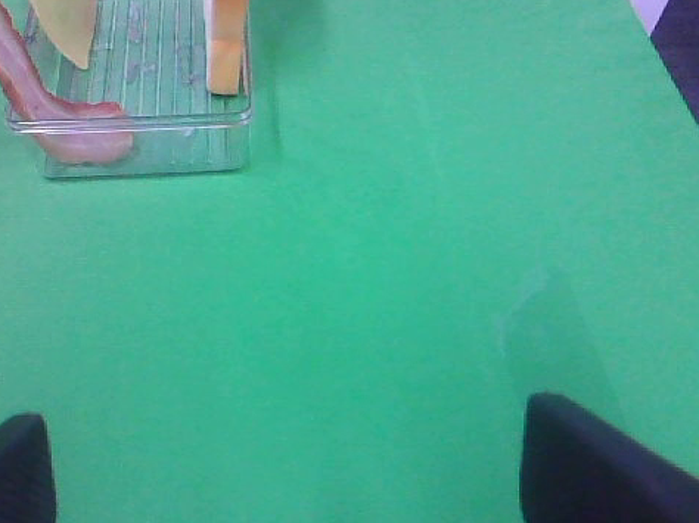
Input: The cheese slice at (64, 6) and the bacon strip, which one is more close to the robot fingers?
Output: the bacon strip
